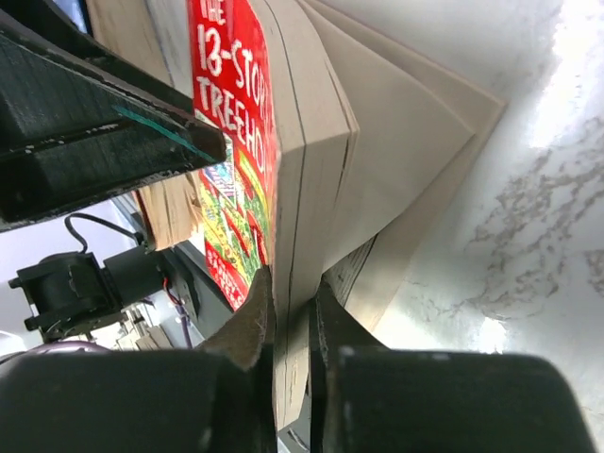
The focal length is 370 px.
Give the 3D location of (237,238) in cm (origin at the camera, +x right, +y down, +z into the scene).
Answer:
(-3.3, 0.6, 19.2)

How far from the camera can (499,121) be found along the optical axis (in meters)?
0.085

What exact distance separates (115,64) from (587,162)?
0.192 meters

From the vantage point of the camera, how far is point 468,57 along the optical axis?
0.278 ft

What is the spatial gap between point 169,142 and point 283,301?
78mm

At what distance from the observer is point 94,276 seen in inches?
16.24

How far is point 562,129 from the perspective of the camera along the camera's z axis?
75 mm

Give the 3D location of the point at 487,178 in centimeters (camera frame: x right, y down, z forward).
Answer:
(4.7, -1.2, 9.3)

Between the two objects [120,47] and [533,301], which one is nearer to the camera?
[533,301]

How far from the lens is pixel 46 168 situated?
12.8 centimetres

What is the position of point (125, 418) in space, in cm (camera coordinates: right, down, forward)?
(-1.5, 1.6, 3.1)

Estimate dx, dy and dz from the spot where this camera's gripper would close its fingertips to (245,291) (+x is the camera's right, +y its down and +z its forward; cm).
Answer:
(-2.9, 1.6, 6.2)

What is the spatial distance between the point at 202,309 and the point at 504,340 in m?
0.341

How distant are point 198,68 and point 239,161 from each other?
4.5 cm

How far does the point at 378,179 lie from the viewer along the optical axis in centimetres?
11.7

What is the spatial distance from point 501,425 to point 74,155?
0.145 metres

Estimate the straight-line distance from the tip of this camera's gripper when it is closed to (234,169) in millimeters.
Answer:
54

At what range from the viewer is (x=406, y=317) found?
0.139 metres

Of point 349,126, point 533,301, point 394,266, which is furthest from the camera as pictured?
point 394,266

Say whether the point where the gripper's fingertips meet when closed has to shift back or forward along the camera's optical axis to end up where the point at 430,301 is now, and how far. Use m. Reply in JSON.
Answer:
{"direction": "back", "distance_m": 0.024}

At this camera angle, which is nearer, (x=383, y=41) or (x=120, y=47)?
(x=383, y=41)

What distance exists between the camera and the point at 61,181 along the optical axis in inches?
5.15

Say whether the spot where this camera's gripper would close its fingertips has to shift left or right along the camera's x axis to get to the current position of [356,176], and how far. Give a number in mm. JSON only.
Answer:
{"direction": "right", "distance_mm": 20}

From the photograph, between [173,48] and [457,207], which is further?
[173,48]

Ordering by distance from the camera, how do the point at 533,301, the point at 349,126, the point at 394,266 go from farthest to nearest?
the point at 394,266, the point at 533,301, the point at 349,126

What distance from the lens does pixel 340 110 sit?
0.077 metres

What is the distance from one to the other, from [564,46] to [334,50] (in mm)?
60
